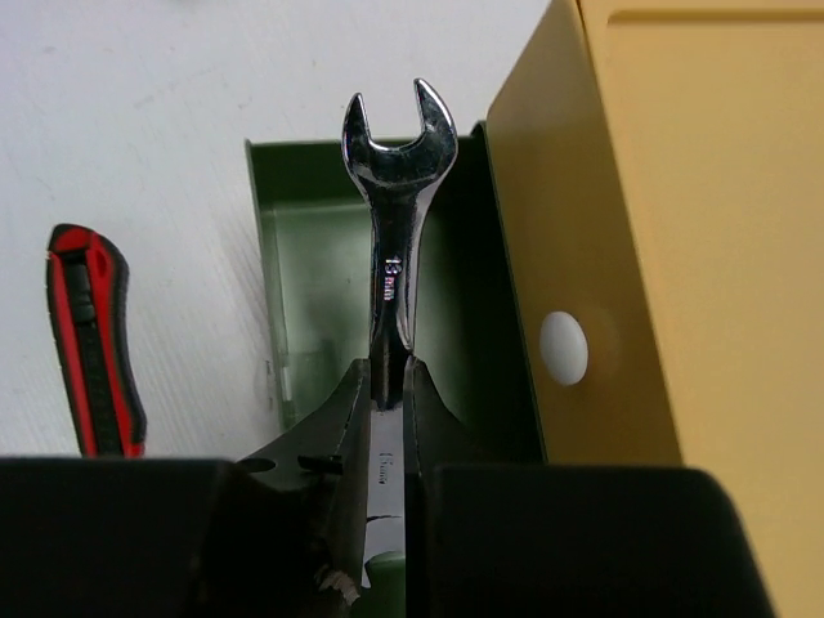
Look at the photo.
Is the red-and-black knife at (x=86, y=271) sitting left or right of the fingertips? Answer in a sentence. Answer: In the photo, the red-and-black knife is found to the left of the gripper.
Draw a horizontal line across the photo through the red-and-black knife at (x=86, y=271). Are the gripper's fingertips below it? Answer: Yes.
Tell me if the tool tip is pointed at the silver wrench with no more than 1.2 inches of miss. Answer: no
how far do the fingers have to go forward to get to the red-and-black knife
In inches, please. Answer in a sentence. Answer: The remaining forward travel before the fingers are even with the red-and-black knife is 4.5 inches.
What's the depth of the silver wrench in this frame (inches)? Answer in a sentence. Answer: The camera sees the silver wrench at a depth of 4.9 inches.
